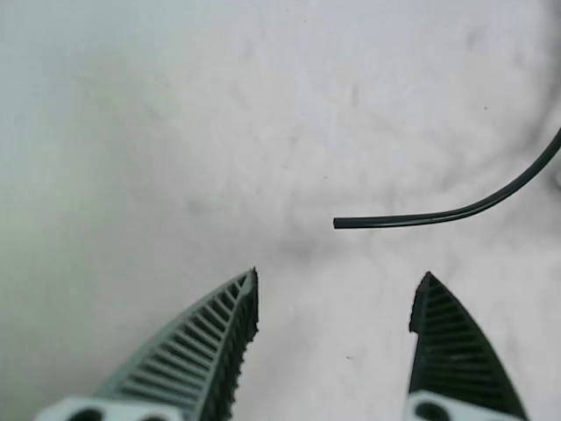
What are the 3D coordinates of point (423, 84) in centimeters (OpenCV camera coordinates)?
(6.2, -5.4, 17.1)

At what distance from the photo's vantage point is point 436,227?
6.35 inches

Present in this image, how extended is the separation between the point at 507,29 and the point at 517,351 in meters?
0.136

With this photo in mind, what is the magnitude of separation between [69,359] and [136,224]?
6.0 cm

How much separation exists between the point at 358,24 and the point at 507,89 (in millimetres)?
70

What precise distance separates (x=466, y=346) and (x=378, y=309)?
0.060 meters

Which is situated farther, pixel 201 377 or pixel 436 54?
pixel 436 54

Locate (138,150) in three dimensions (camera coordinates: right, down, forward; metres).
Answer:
(-0.063, -0.026, 0.174)

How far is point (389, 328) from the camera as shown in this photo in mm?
155

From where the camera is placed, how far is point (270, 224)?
163 millimetres

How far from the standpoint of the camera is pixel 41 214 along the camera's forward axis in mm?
174

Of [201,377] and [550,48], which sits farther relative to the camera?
[550,48]

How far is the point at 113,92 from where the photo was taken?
7.08 inches

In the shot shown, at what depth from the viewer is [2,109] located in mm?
185

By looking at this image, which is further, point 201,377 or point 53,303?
point 53,303

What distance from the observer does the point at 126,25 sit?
18.5cm

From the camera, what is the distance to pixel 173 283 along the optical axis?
16.3 cm
